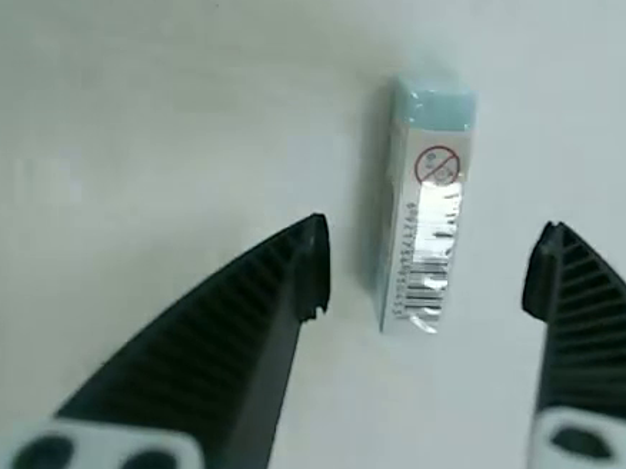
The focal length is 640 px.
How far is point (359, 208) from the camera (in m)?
0.180
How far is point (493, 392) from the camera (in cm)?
20.6
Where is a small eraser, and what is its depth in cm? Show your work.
Pixel: (433, 119)
Endpoints: (385, 201), (459, 209)
Size in pixels = sqrt((459 - 385)^2 + (209 - 201)^2) = 74 px
Real size ≈ 2.0 cm
Distance = focal length * real size / size in pixels = 640 * 2.0 / 74 = 17.3 cm
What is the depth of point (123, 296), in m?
0.177
